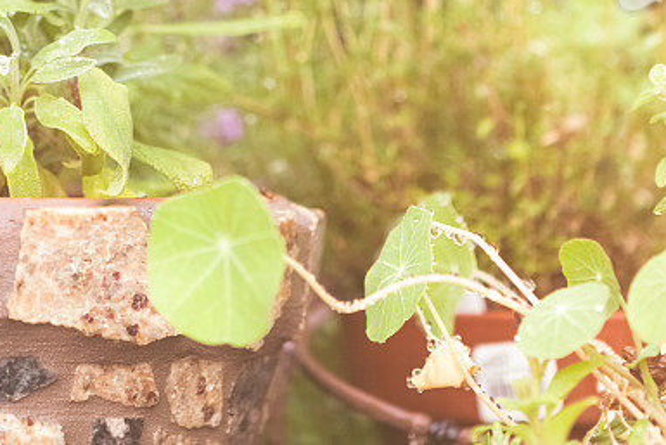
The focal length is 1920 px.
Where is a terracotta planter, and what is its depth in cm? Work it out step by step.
Location: (412, 352)
Endpoints: (350, 369), (630, 345)
Apparent size = √((630 - 350)² + (369 - 345)²) = 281 px
True size ≈ 13.3 cm
Distance from the camera = focal length · true size / apparent size = 1920 · 13.3 / 281 = 90.9 cm
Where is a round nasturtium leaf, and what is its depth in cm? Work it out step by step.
Location: (217, 264)
Endpoints: (210, 186), (222, 343)
Apparent size = √((222 - 210)² + (343 - 186)²) = 157 px
True size ≈ 5.5 cm
Distance from the camera = focal length · true size / apparent size = 1920 · 5.5 / 157 = 67.3 cm
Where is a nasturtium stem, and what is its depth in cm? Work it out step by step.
Location: (397, 288)
Endpoints: (289, 269), (528, 305)
Apparent size = √((528 - 289)² + (305 - 269)²) = 242 px
True size ≈ 8.3 cm
Distance from the camera = focal length · true size / apparent size = 1920 · 8.3 / 242 = 65.9 cm
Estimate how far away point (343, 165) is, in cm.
97.3
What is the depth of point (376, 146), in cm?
100.0
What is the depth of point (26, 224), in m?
0.73
